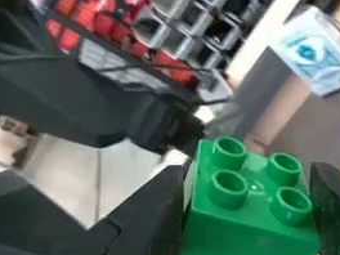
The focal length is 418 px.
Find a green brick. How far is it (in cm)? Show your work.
Position in the image: (247, 210)
Endpoints: (191, 201), (316, 231)
Size in pixels = √((316 - 191)² + (231 - 201)²) = 129 px
True size ≈ 2.9 cm
Distance = focal length · true size / size in pixels = 418 · 2.9 / 129 = 9.4 cm
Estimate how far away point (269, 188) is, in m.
0.106
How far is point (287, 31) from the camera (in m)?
0.435
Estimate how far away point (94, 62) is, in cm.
247.8
